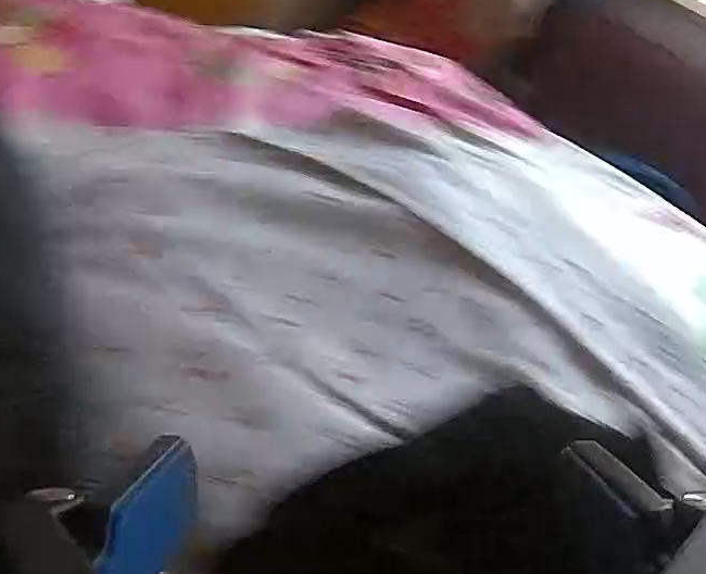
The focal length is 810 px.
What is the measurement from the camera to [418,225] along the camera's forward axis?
484 mm

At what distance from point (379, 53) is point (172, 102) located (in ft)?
2.131

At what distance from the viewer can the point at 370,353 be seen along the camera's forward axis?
0.361m

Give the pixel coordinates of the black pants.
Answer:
(438, 556)

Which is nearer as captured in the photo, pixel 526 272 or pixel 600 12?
pixel 526 272

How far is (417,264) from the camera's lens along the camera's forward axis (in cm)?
45.5

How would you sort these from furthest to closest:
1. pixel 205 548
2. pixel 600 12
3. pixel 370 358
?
pixel 600 12 → pixel 370 358 → pixel 205 548

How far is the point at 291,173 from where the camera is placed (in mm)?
493

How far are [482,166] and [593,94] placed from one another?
61.72 inches

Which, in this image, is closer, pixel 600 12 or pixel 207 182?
pixel 207 182

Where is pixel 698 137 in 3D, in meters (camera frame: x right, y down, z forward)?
(0.946, -0.407, 2.058)

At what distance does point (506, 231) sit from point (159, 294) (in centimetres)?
33.0

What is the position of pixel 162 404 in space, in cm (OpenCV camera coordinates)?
(-6.5, 4.0, 27.0)

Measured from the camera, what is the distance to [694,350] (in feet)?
1.965

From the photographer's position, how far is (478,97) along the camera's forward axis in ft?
4.070

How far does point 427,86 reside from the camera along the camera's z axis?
1104 mm

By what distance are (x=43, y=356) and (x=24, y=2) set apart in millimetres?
517

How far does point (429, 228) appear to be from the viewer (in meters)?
0.486
